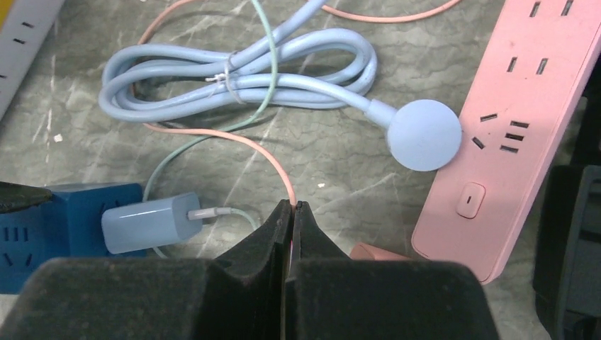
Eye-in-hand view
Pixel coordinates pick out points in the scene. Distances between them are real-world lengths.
> How much is the distance from pixel (470, 222) to pixel (568, 132)? Reply in plain English.
Estimated: 8.3 cm.
> Taking 30 cm as the threshold, is pixel (585, 227) beyond it from the camera? Reply YES or NO.
NO
> Does pixel (183, 150) fall at a range of less than 10 cm from the camera? Reply YES or NO.
NO
> Camera distance of pixel (470, 222)? Reply in plain English.
Pixel (470, 222) sits about 15.9 cm away.
> What is the depth value of pixel (568, 132)? Reply in plain English.
Depth: 17.5 cm.
